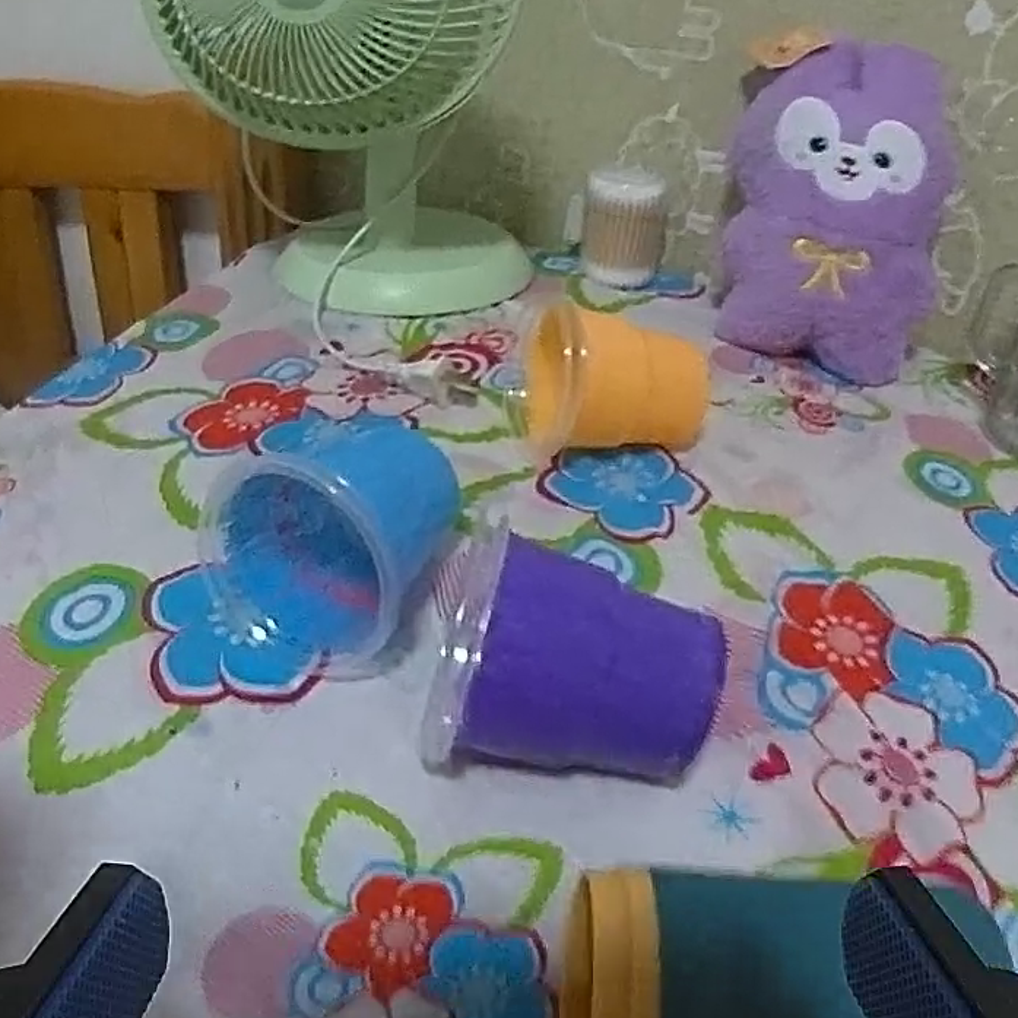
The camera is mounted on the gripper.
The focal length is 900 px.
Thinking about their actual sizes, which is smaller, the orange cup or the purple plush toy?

orange cup

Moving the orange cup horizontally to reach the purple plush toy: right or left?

right

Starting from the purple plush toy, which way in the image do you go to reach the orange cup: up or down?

down

